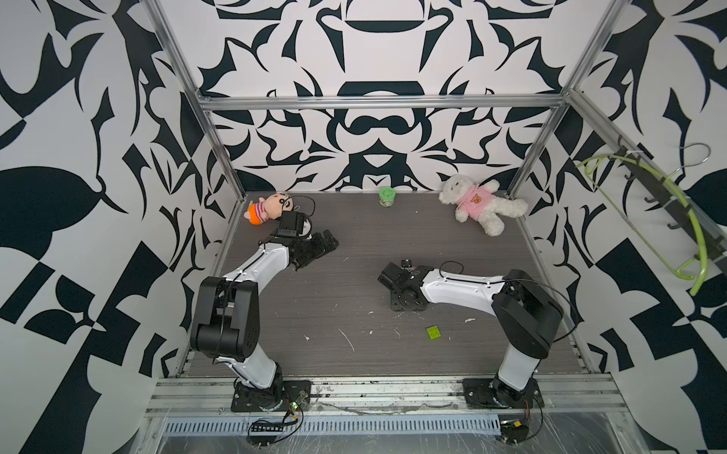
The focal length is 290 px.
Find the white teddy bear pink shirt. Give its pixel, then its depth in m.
(478, 202), 1.089 m
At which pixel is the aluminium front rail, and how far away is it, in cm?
(573, 397), 77.1 cm
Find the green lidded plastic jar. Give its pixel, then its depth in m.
(387, 194), 1.155 m
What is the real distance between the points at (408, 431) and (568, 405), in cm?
42.1
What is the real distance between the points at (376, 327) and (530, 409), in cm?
44.2
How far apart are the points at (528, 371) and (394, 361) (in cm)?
35.5
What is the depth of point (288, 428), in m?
0.713
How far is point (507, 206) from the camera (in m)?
1.051
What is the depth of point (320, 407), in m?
0.739
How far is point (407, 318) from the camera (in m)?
0.890
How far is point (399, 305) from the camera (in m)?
0.816
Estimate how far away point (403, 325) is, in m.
0.878
